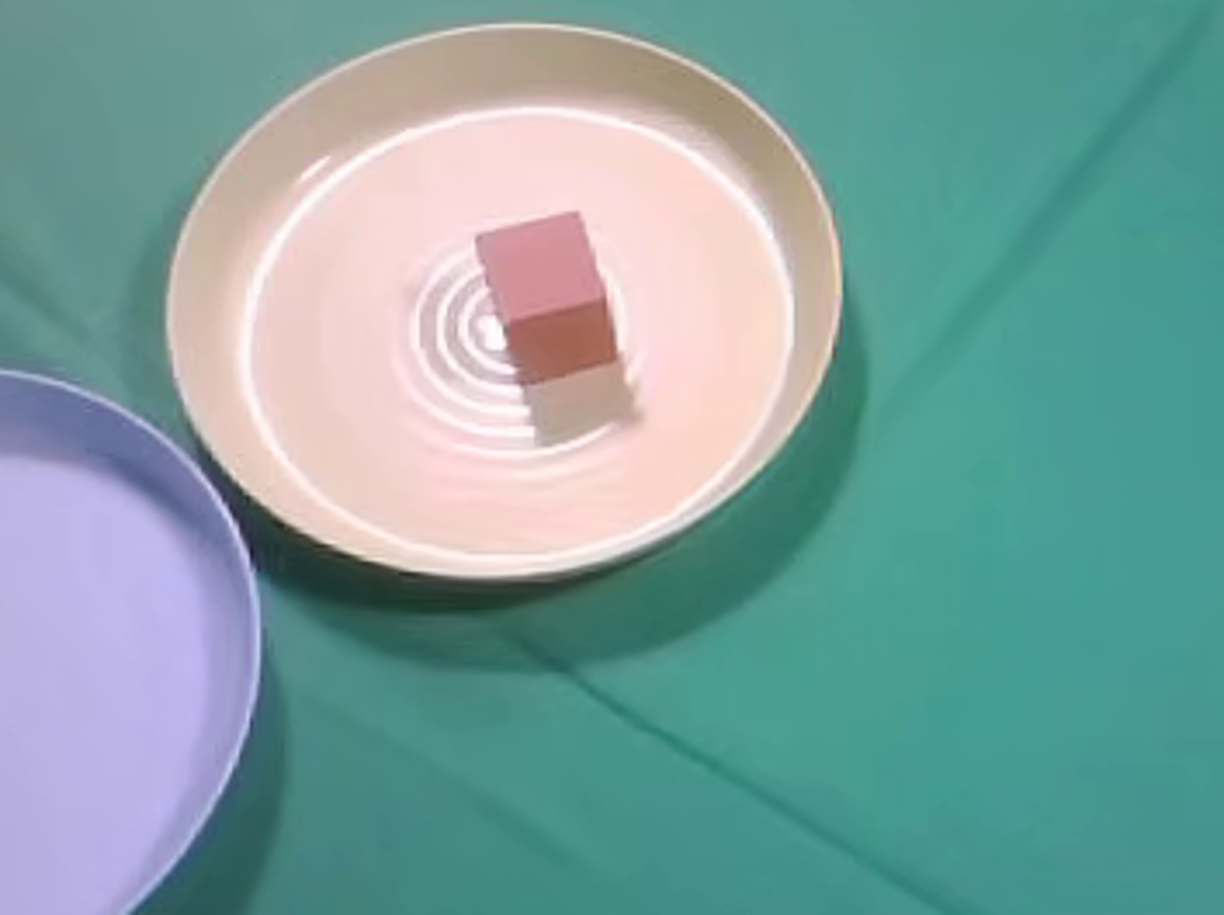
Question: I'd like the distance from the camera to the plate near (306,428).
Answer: 0.494 m.

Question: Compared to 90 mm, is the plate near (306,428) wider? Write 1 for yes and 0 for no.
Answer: 1

